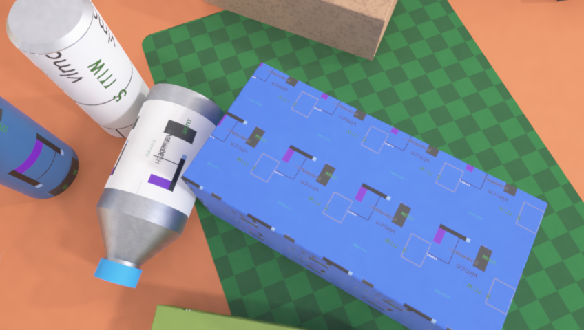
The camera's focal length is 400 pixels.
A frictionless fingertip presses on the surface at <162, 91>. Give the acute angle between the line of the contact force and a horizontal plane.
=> 72 degrees.
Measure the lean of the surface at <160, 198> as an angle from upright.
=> 55 degrees.
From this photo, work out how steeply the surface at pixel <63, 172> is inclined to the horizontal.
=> 90 degrees.
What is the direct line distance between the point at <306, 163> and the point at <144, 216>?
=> 0.118 meters.
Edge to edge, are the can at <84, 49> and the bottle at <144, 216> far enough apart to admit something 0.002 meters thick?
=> Yep.
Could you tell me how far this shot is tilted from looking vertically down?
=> 20 degrees.
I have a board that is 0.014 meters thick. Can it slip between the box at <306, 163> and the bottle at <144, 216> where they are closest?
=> Nope.
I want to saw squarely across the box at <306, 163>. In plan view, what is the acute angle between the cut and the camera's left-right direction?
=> 60 degrees.
